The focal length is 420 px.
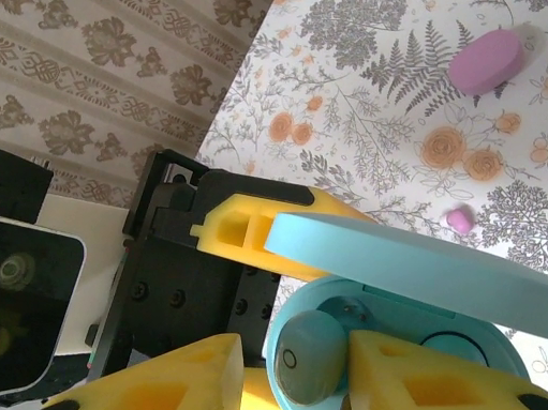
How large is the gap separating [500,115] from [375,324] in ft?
1.04

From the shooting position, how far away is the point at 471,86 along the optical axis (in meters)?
0.35

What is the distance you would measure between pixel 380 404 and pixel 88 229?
0.373ft

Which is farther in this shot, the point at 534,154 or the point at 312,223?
the point at 534,154

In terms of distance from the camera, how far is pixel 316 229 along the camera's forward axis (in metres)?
0.07

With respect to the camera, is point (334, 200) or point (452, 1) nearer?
point (334, 200)

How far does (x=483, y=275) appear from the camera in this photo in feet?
0.19

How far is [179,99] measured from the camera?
26.42 inches

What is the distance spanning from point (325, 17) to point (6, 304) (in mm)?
508

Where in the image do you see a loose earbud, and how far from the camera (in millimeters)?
(460,218), 336 millimeters

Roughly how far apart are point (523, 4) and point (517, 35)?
0.098 feet

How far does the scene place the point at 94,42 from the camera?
1.857 ft

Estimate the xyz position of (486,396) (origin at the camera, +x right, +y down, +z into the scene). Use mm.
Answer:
(32, 29, 63)

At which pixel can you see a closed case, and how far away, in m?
[428, 270], 0.060 m

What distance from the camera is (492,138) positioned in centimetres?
34.3

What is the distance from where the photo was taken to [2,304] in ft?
0.33

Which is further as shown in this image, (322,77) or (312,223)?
(322,77)

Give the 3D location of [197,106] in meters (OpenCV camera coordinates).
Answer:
(-0.126, -0.164, 0.695)

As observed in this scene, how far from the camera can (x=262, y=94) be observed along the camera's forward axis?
0.57m
